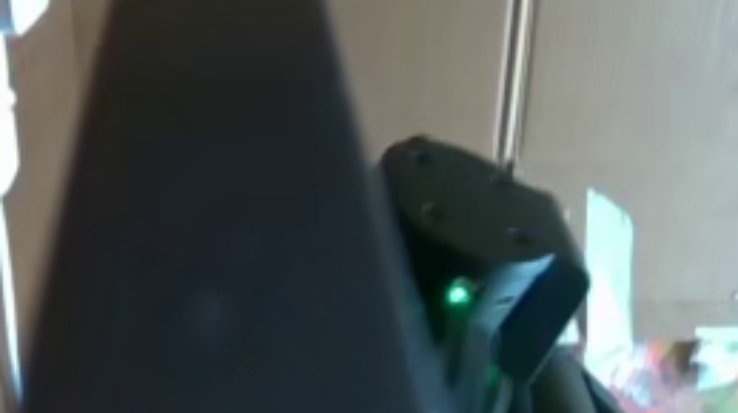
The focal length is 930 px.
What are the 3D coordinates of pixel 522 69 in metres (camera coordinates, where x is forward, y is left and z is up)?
(0.970, -0.150, 0.138)

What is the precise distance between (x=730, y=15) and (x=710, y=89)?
7.6cm

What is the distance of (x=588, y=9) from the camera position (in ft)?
3.132

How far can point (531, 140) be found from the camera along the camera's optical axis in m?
1.004

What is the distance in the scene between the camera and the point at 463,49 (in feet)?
3.121

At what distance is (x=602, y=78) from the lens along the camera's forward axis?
3.239ft

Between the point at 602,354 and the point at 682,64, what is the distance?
346mm

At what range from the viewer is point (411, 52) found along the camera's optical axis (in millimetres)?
945

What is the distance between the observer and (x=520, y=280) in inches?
10.84

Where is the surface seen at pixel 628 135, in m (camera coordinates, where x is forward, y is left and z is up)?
(1.018, -0.264, 0.075)

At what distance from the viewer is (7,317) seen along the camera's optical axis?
0.575m

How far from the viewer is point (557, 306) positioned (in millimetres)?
290

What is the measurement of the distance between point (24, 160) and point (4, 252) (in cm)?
12.9

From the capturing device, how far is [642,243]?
3.529 ft

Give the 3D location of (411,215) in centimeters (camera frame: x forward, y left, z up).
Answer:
(26.3, -1.1, -0.2)
